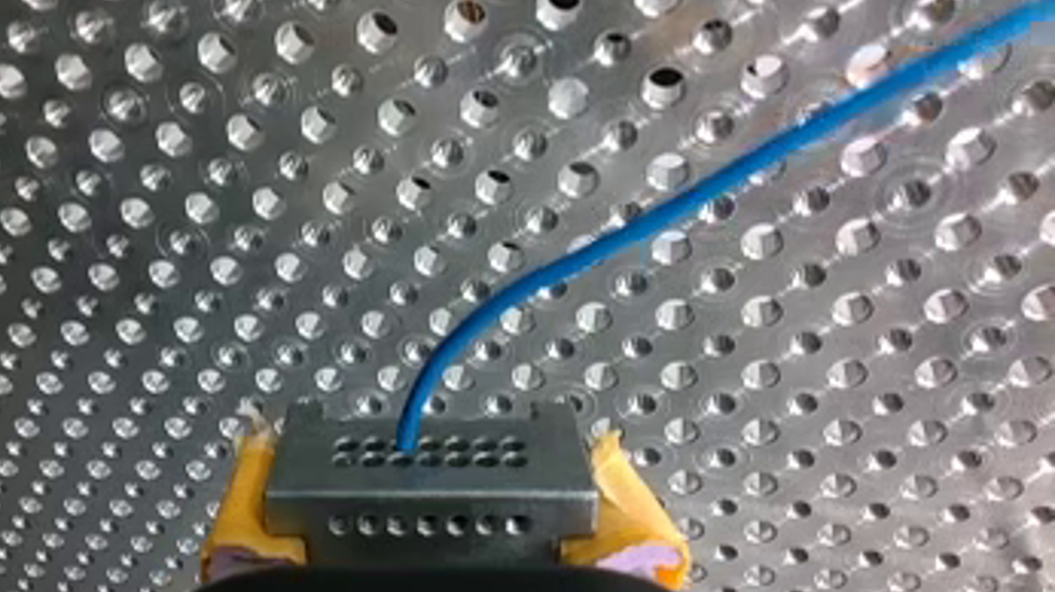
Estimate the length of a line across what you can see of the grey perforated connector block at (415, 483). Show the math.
Physical span ≈ 4.3 cm
Edges: (269, 483), (593, 483)
Apparent span = 593 − 269 = 324 px
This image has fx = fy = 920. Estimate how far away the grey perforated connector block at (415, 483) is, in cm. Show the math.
Distance from the camera = focal length × physical span ÷ apparent span = 920 × 4.3 ÷ 324 = 12.2 cm
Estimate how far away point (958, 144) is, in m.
0.190
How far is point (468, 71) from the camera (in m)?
0.205
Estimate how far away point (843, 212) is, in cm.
20.5
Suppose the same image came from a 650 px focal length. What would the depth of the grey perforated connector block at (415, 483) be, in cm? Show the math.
Distance from the camera = focal length × physical span ÷ apparent span = 650 × 4.3 ÷ 324 = 8.6 cm
